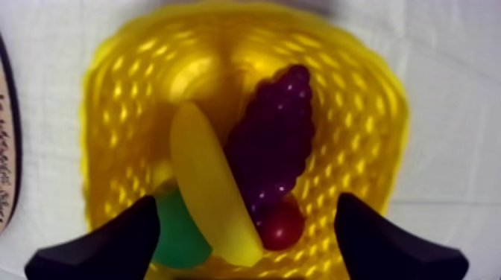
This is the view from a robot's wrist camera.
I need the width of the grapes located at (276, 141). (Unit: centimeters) Probably around 6 centimeters.
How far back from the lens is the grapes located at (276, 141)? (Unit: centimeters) It's roughly 20 centimeters from the lens.
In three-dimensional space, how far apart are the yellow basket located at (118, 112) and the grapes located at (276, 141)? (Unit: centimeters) Straight line: 11 centimeters.
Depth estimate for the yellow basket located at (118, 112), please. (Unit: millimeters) It's 153 millimeters away.
